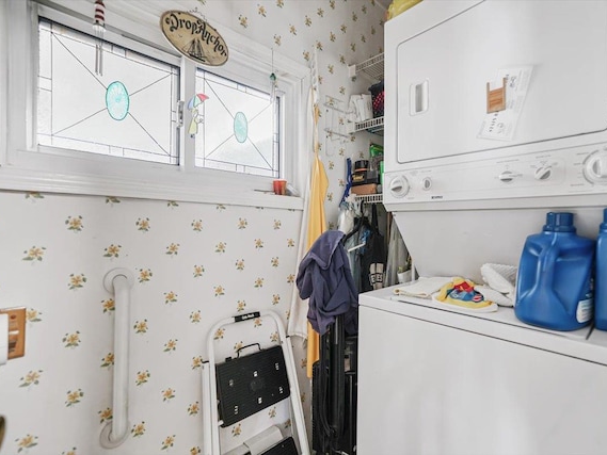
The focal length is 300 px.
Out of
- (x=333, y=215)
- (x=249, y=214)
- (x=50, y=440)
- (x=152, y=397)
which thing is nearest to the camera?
(x=50, y=440)

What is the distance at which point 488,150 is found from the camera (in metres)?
0.85

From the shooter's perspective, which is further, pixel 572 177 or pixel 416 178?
pixel 416 178

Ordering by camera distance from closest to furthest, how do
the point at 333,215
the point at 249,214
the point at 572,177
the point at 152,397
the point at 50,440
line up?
the point at 572,177 → the point at 50,440 → the point at 152,397 → the point at 249,214 → the point at 333,215

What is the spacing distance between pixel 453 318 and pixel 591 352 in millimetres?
276

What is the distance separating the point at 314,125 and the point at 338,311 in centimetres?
102

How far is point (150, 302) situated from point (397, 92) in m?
1.23

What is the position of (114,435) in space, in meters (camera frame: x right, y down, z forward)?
(-0.65, 0.72, 1.05)

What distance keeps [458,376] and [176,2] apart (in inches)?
65.8

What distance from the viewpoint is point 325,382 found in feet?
4.54

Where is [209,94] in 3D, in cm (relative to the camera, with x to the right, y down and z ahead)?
(-46, -65, 147)

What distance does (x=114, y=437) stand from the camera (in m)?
1.05

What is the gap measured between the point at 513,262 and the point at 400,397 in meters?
0.56

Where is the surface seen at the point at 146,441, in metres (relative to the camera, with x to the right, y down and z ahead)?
(-0.60, 0.83, 1.16)

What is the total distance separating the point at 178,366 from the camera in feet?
4.12

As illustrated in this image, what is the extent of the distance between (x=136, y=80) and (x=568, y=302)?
5.45 feet

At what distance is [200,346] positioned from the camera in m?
1.31

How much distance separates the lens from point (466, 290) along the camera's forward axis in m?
0.91

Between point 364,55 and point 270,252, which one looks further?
point 364,55

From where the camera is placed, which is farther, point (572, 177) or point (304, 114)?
point (304, 114)

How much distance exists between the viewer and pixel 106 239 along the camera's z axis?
1083 mm

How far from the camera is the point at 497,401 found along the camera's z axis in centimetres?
71

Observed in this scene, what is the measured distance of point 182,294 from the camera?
1.26 m
